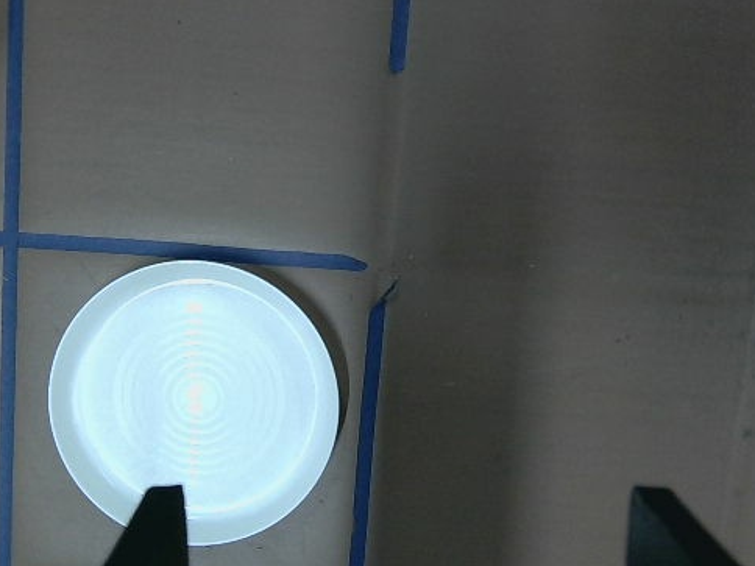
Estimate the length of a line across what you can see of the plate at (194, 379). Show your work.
Real span ≈ 18.1 cm
Edges: (56, 359), (332, 441)
Apparent span = √((332 − 56)² + (441 − 359)²) = 288 px
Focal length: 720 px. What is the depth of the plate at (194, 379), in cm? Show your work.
Depth = focal length × real span / apparent span = 720 × 18.1 / 288 = 45.3 cm
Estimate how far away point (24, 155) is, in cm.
45.2
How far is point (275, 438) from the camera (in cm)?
45.9
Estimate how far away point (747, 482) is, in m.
0.456
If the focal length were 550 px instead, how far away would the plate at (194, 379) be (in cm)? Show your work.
Depth = focal length × real span / apparent span = 550 × 18.1 / 288 = 34.6 cm
